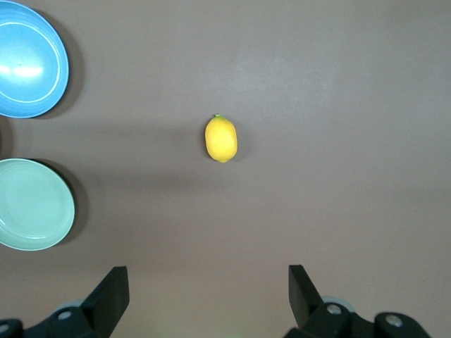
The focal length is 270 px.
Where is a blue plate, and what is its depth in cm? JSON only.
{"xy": [29, 64], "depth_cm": 50.4}
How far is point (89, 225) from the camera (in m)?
0.585
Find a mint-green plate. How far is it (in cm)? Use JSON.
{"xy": [31, 203], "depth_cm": 56.5}
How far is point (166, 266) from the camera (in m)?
0.611
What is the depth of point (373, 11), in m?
0.511
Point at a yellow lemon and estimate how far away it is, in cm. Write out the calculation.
Location: (221, 139)
Opposite edges: (221, 116), (221, 162)
Apparent size = 162 - 116 = 46 px
Actual size ≈ 8.6 cm
Depth = focal length * actual size / apparent size = 270 * 8.6 / 46 = 50.5 cm
